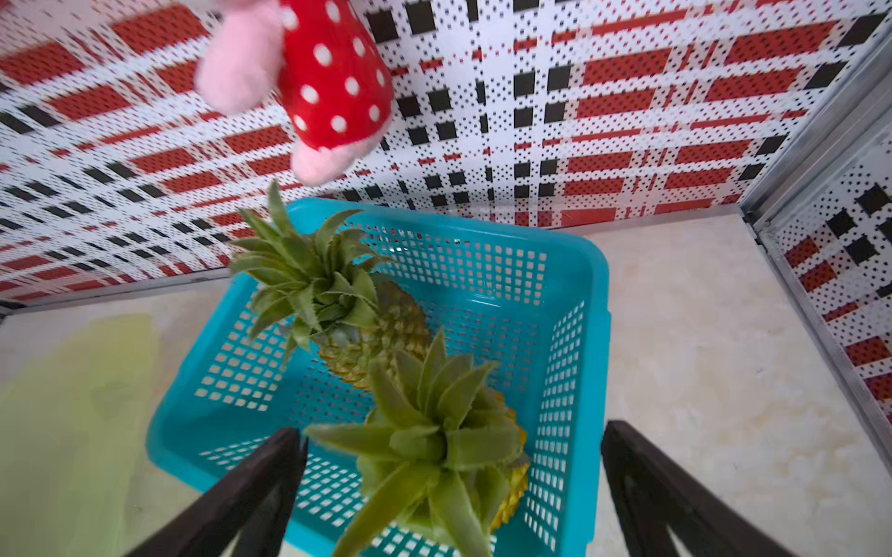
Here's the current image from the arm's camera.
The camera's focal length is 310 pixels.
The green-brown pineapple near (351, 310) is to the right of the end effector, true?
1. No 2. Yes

1.

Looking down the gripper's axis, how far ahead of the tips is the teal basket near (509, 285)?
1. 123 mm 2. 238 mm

2.

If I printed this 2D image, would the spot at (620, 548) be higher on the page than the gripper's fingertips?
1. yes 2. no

2.

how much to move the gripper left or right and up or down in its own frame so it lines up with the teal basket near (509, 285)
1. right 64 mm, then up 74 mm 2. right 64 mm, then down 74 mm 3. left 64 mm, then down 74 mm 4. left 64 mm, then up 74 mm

2.

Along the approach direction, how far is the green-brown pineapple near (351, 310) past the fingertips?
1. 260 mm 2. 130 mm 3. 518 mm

2.

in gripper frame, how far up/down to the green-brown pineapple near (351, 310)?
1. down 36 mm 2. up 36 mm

1.

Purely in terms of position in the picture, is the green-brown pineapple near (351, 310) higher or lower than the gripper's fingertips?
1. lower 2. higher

2.

